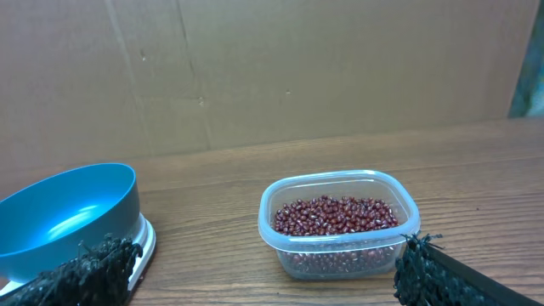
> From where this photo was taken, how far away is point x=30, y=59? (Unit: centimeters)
56.9 cm
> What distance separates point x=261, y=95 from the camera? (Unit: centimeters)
59.2 cm
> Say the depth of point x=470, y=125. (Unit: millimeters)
576 mm
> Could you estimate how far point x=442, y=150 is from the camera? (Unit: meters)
0.497 m
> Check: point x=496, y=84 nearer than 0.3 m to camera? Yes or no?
no
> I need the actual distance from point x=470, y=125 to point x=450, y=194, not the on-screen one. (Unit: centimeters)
27.9 cm
